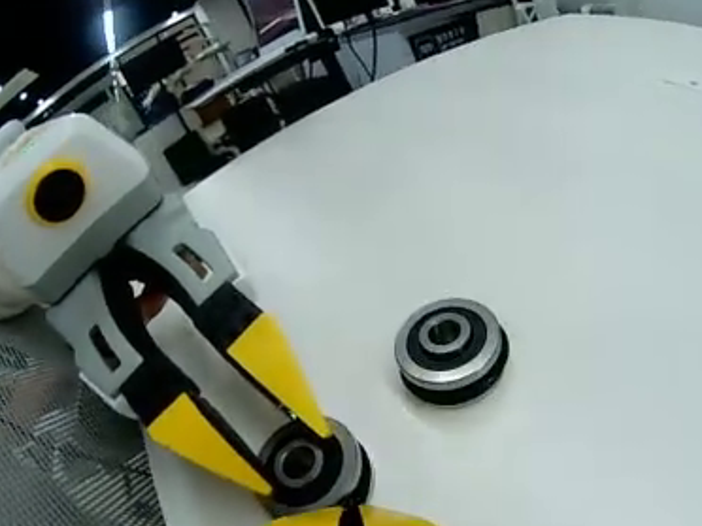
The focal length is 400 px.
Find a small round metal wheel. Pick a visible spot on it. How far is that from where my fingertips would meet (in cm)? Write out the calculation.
Where the fingertips would meet: at (346, 501), depth ≈ 12.5 cm
Small round metal wheel: at (453, 345), depth ≈ 13.8 cm
Ahead = object depth - fingertip depth = 13.8 - 12.5 = 1.3 cm
Right of the fingertips ≈ 3.8 cm
Down from the fingertips ≈ -5.2 cm
Straight-line distance = √(ahead² + right² + down²) = √(1.3² + 3.8² + (-5.2)²) = 6.6 cm
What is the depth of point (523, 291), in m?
0.168
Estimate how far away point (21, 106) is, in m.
3.774
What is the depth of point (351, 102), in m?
0.534
